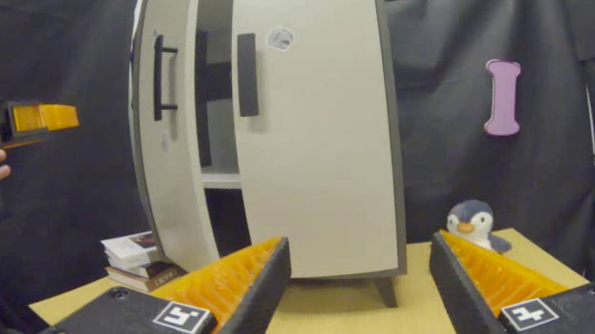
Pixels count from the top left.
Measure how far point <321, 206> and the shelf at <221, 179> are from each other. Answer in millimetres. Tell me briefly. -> Just about 231 mm.
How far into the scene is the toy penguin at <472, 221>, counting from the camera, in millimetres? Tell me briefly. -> Estimated at 596 mm.
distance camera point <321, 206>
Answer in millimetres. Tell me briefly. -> 496 mm, roughly.
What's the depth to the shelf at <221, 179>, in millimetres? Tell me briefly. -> Roughly 616 mm from the viewpoint.
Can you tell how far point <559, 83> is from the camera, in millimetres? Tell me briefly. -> Approximately 734 mm.
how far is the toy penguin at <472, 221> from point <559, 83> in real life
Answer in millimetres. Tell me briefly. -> Looks like 705 mm.
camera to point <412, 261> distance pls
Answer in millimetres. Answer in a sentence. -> It's 776 mm away.
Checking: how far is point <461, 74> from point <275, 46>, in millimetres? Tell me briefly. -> Around 704 mm, point to point.
